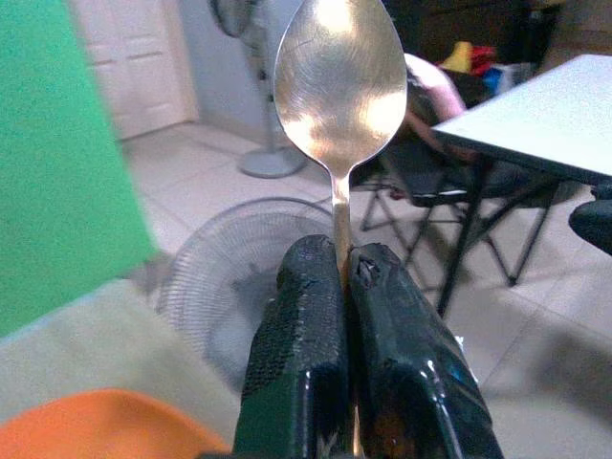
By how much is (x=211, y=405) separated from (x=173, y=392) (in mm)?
30

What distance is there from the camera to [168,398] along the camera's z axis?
0.255m

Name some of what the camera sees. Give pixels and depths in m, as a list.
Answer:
- metal spoon (340, 87): 0.111 m

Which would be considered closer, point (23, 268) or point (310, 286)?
point (310, 286)

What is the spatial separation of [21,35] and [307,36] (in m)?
0.212

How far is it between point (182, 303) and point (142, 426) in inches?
18.91

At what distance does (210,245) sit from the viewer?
0.711 m

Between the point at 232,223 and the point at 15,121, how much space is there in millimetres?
493

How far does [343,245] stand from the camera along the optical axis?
10.1cm

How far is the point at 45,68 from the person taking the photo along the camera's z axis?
0.240 meters

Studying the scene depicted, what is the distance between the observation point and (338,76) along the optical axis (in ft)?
0.365

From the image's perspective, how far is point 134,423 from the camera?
0.227 metres

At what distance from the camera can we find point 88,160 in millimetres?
276

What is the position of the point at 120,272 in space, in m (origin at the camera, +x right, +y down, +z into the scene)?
(-0.157, 0.036, 0.323)

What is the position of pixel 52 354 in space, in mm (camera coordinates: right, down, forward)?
(-194, 94, 292)

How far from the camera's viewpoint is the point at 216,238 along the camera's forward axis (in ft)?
2.346

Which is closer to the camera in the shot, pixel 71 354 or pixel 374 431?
pixel 374 431

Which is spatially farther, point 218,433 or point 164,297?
point 164,297
